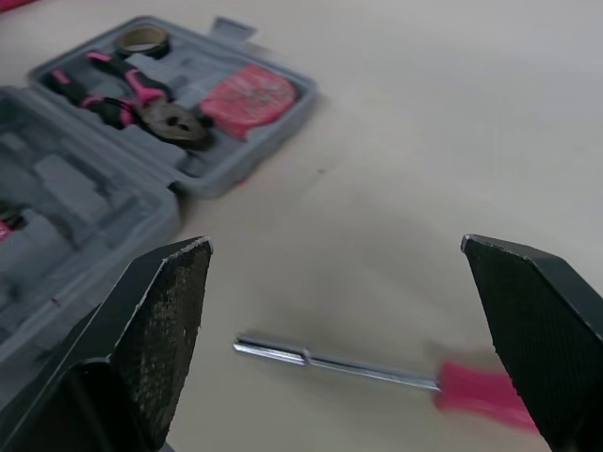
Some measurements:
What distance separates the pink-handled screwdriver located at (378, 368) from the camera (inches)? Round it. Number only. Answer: 6
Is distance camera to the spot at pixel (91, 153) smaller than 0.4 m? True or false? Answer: true
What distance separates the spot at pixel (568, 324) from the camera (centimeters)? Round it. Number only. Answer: 6
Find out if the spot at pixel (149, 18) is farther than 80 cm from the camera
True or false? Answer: false
